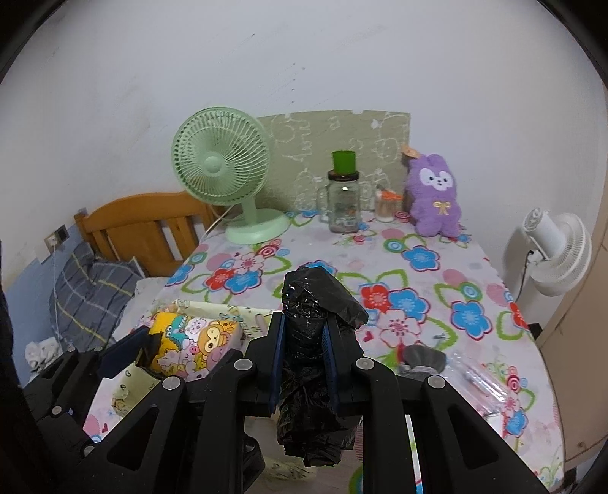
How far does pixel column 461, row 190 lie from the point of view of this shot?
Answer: It's 554 mm away.
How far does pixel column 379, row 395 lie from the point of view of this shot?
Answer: It's 62 mm away.
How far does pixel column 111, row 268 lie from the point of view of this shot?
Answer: It's 775 mm away.
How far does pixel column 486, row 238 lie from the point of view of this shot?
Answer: It's 614 mm away.
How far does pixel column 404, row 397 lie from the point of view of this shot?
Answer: It's 65 mm away.
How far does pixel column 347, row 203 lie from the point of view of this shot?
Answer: It's 496 mm away.
